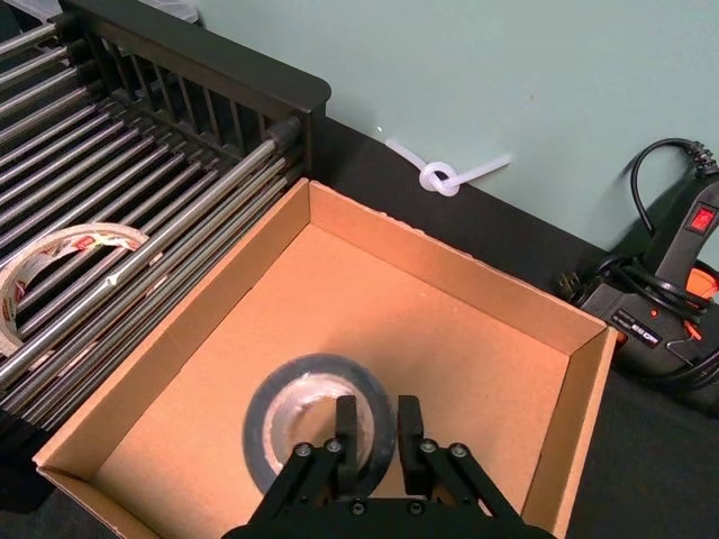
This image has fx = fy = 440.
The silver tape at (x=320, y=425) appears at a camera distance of 22.9 cm.
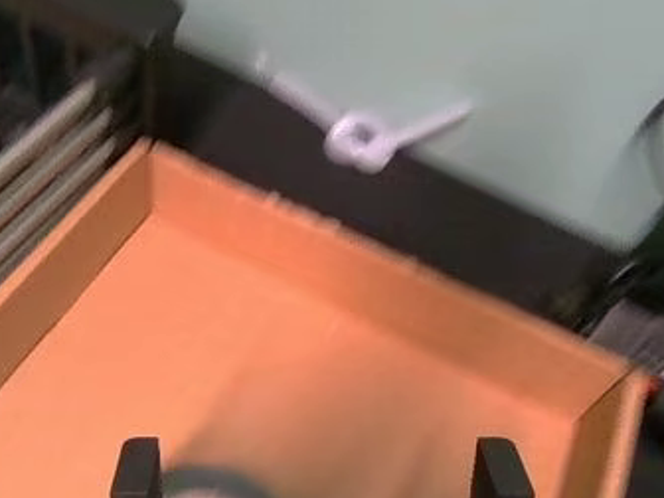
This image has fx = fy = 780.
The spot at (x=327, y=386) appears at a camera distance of 28.9 cm.
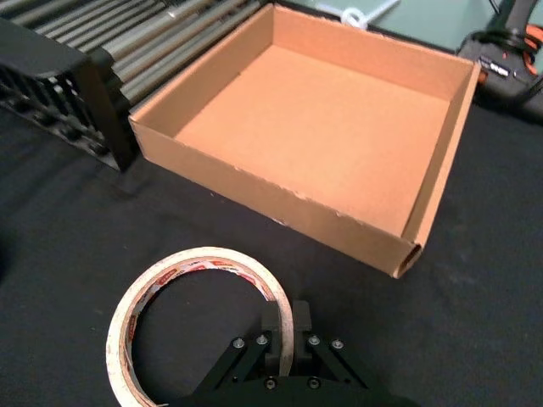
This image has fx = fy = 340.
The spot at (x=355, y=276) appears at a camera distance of 20.0 cm.
